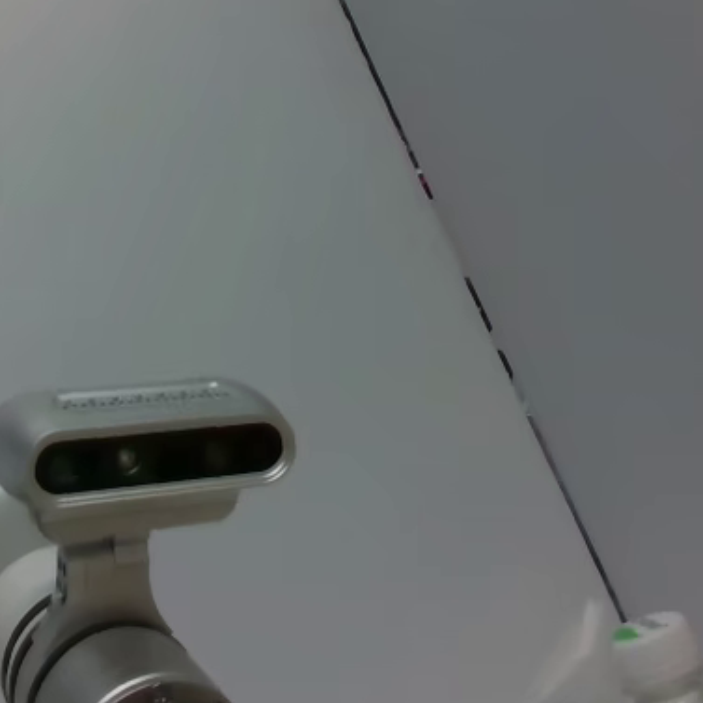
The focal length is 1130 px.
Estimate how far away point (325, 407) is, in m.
0.87
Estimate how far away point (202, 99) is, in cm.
89.8
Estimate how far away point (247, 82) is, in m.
0.91
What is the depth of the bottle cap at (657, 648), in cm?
40.0
